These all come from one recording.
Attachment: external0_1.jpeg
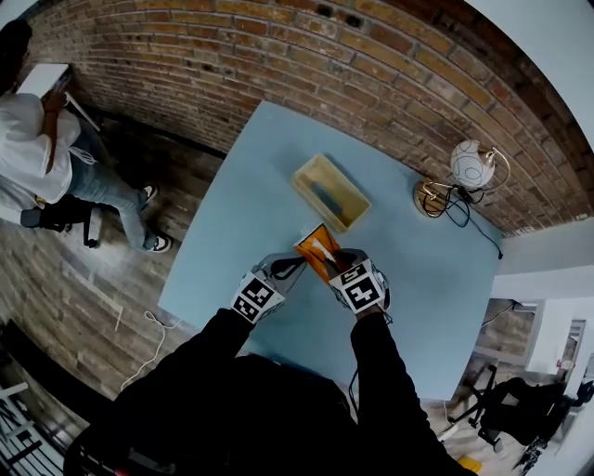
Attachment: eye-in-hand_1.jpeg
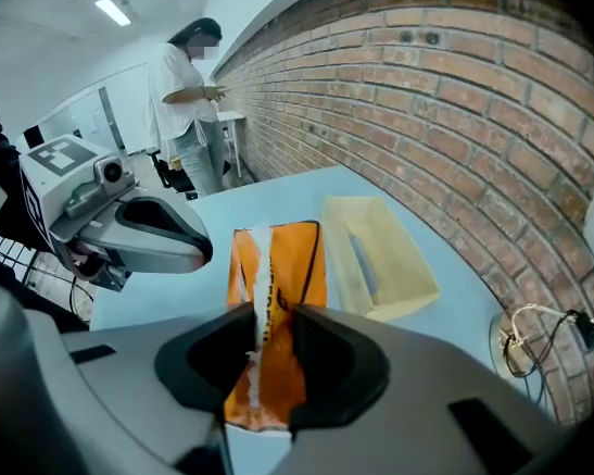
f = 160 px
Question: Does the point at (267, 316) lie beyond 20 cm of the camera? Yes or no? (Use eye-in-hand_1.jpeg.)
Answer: no

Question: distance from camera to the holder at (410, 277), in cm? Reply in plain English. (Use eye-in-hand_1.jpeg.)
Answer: 24.3 cm.

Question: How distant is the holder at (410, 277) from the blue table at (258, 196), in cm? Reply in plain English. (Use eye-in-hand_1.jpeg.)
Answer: Best guess: 39.7 cm.

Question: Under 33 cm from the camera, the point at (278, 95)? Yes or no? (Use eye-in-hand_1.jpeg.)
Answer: no

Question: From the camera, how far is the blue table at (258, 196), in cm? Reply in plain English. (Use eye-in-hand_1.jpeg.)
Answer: It's roughly 44.0 cm from the lens.

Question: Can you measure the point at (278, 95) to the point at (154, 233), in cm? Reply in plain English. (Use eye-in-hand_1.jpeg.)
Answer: About 111.2 cm apart.

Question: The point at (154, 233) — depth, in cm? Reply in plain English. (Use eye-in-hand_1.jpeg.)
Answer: It's about 9.9 cm away.

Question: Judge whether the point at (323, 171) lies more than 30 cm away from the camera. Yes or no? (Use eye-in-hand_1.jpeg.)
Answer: yes

